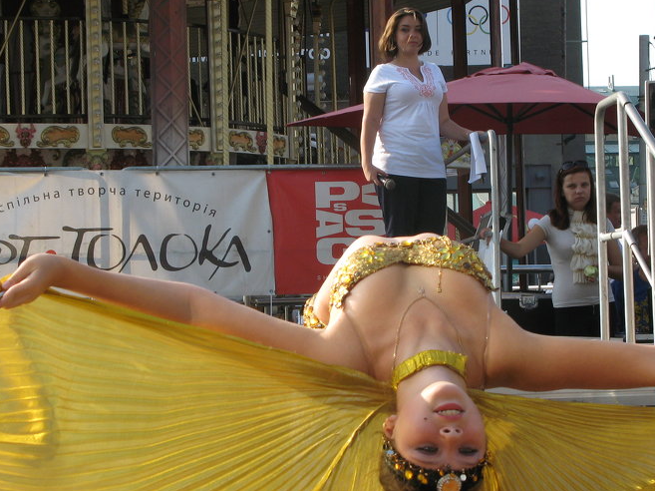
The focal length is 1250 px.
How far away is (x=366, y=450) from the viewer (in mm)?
3826

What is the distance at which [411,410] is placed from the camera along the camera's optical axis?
353cm

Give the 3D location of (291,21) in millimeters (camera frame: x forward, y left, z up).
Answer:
(16024, 459, 2855)

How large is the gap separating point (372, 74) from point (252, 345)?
13.5ft

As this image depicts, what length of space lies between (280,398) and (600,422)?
3.53 feet

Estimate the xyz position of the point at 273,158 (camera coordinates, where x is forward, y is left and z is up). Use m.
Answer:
(15.18, 0.65, 1.06)

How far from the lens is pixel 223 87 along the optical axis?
47.0 ft

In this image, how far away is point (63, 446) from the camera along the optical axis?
3.74 m

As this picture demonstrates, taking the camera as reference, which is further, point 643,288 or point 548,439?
point 643,288

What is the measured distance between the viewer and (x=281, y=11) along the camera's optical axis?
634 inches

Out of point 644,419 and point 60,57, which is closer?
point 644,419

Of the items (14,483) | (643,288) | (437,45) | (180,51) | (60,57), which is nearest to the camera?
(14,483)

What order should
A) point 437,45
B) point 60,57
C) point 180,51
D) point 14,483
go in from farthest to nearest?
1. point 437,45
2. point 60,57
3. point 180,51
4. point 14,483

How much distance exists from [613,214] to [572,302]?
2.82 meters

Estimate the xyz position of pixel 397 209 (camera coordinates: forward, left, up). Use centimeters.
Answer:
(759, -42, 22)

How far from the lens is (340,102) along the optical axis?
2767 centimetres

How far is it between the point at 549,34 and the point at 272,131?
85.8ft

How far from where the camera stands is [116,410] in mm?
3858

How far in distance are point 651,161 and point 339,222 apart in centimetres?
295

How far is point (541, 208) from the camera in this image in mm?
38615

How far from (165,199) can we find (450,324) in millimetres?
4873

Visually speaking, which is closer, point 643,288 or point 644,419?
point 644,419

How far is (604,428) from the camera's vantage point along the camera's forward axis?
412 cm
